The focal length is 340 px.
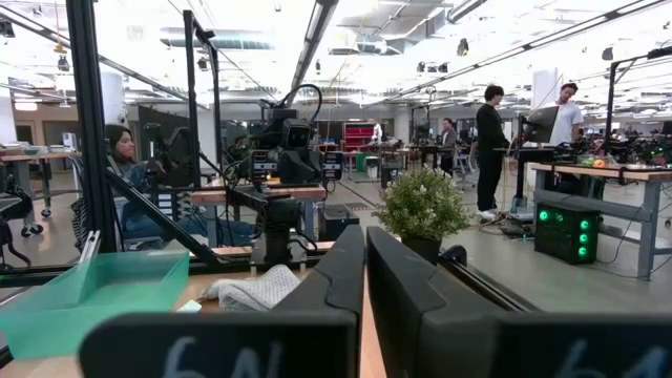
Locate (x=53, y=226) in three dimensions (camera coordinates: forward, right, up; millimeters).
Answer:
(4361, -3609, -461)

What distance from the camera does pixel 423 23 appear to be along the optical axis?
486.4 cm

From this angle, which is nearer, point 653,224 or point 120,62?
point 653,224

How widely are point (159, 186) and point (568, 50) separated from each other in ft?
17.10

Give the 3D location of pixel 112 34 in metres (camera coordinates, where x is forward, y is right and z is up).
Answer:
(4.275, -2.786, 1.959)

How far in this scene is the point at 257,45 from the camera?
489.0 cm

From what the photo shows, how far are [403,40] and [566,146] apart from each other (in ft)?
9.15

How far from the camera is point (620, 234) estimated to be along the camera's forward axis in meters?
2.83

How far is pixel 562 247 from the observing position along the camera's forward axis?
9.796 ft

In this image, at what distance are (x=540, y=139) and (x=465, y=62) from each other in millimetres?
2140

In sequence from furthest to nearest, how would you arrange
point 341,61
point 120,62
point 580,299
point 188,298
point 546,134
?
point 341,61 → point 120,62 → point 546,134 → point 580,299 → point 188,298

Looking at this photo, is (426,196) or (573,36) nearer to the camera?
(426,196)

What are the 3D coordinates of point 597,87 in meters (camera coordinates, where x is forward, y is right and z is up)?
(4.164, 3.215, 1.254)

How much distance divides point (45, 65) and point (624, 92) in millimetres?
6859

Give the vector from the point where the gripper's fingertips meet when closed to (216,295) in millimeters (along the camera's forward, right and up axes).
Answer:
(509, -223, -171)

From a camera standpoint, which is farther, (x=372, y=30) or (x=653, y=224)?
(x=372, y=30)

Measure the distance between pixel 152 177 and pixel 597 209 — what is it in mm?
3392

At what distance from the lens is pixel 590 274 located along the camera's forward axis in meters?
2.70

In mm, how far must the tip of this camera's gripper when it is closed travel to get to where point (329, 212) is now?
2617

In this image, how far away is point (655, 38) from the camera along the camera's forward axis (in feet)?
13.34

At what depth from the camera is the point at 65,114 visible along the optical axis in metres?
4.61

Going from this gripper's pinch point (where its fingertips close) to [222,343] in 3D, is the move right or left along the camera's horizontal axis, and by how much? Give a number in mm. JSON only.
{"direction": "left", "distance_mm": 23}

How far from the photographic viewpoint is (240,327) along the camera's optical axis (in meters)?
0.04

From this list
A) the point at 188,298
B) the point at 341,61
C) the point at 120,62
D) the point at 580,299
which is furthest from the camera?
the point at 341,61

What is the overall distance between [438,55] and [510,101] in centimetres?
126.4

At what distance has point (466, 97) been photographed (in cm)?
524.0

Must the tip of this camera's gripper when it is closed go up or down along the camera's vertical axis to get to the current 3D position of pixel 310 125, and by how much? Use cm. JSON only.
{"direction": "up", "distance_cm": 14.3}
